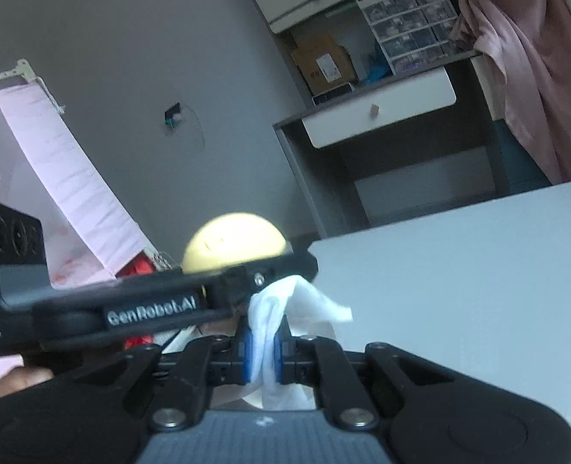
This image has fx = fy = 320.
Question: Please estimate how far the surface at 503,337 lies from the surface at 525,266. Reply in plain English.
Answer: They're about 9.4 centimetres apart.

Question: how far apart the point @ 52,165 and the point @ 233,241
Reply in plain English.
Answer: I get 65.1 centimetres.

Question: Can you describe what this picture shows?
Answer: A black gripper is in front of a pale tabletop with something white between its fingers, a rounded pale yellow object behind it, and a grey wall and shelving in the background.

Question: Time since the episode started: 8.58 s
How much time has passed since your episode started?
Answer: 8.58 seconds have passed since the episode started.

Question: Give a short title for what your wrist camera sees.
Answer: Gripper holding white material

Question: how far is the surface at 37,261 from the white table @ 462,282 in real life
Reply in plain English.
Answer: Looks like 32.0 centimetres.

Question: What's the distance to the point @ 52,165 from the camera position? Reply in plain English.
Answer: Somewhere near 56.8 centimetres.

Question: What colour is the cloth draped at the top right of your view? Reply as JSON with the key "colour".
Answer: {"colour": "pink"}

